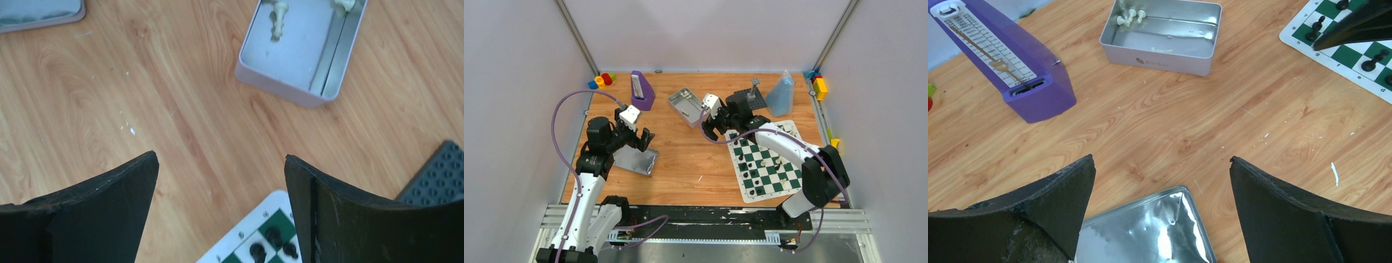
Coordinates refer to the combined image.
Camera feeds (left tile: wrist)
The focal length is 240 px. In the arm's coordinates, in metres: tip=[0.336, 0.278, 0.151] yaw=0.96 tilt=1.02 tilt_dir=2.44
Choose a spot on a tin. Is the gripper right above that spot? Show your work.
Tin: at (306, 49)
Spot straight below the gripper: (211, 160)
Error right in the picture ≈ 0.124 m
Error up in the picture ≈ 0.143 m
Picture right, in the arm's axes = (cos(yaw), sin(yaw)) = (cos(0.96), sin(0.96)) = (0.574, 0.819)
Picture up, in the arm's axes = (-sin(yaw), cos(yaw)) = (-0.819, 0.574)
Move = error right · picture right + error up · picture up = 0.124 · (0.574, 0.819) + 0.143 · (-0.819, 0.574) = (-0.046, 0.184) m
New position = tip + move = (0.336, 0.278) + (-0.046, 0.184) = (0.290, 0.462) m
Distance to move = √((-0.046)² + 0.184²) = 0.190 m
Lined up (within 0.02 m)? 0.190 ≥ 0.02, so no
